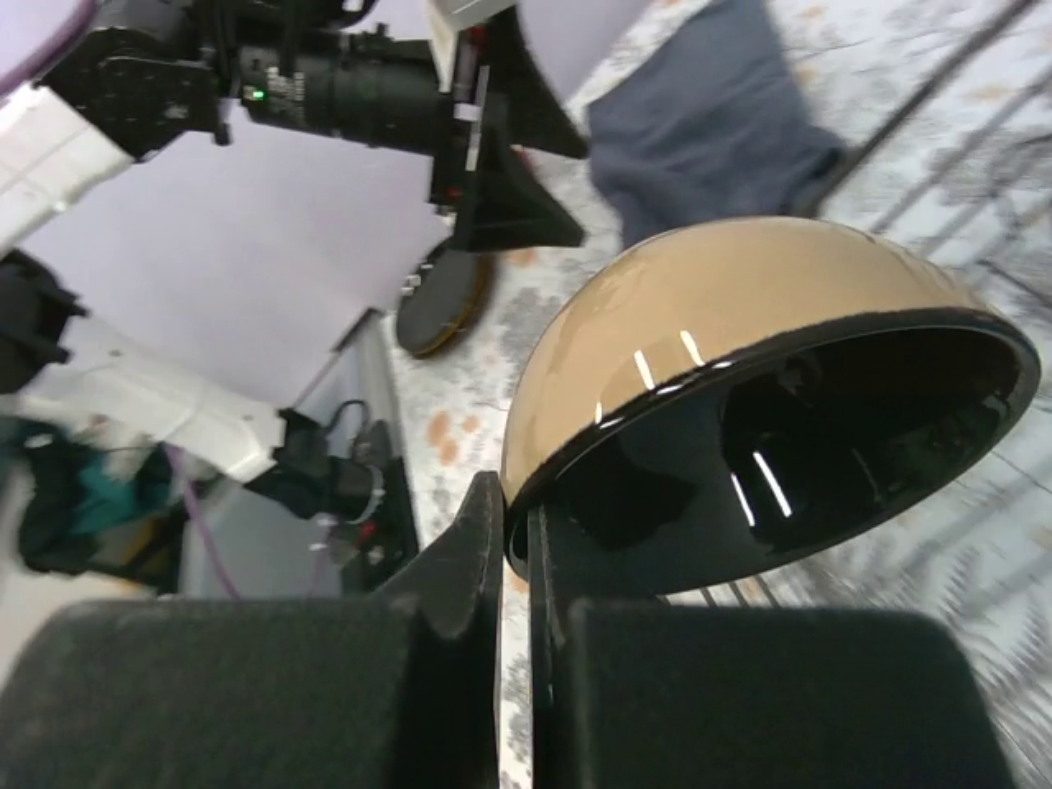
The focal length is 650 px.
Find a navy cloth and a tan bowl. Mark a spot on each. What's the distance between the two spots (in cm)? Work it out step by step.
Navy cloth: pixel (702, 138), depth ≈ 53.2 cm
Tan bowl: pixel (758, 387), depth ≈ 18.8 cm
Gap in the image plane ≈ 22.7 cm
Depth gap = 53.2 − 18.8 = 34.4 cm
Distance = √(gap in the image plane² + depth gap²) = √(22.7² + 34.4²) = 41.2 cm
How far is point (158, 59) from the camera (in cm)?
31.3
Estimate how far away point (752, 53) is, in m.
0.52
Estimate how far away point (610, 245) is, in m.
0.59
